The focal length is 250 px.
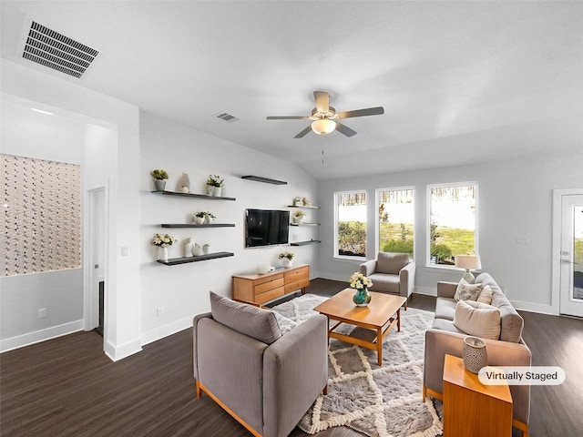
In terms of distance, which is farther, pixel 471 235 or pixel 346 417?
pixel 471 235

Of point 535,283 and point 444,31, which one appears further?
point 535,283

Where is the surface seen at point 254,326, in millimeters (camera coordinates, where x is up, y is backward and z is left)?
(-766, -1774, 262)

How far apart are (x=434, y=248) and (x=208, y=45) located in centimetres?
536

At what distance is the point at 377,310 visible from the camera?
3092 millimetres

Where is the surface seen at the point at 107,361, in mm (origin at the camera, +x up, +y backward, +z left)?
(-1580, -2752, 2031)

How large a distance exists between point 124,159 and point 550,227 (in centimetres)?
639

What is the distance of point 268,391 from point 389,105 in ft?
10.0

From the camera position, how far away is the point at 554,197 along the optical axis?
409 centimetres

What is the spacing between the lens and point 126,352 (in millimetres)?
2857

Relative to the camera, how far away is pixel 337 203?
6.64 meters

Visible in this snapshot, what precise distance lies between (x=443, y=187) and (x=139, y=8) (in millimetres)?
5519

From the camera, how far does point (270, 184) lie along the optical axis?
204 inches

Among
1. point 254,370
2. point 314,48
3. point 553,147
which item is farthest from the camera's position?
point 553,147

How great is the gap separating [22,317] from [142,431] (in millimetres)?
2520

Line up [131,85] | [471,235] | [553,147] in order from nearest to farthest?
[131,85], [553,147], [471,235]

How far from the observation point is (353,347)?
306cm

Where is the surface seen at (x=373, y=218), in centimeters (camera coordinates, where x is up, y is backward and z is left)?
(1, -600, -198)

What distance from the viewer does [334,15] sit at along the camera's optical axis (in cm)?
164

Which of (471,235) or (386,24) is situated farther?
(471,235)

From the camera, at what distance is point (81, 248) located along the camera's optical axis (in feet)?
11.6

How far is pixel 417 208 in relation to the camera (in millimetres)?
5414

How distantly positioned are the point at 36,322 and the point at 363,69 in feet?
15.6
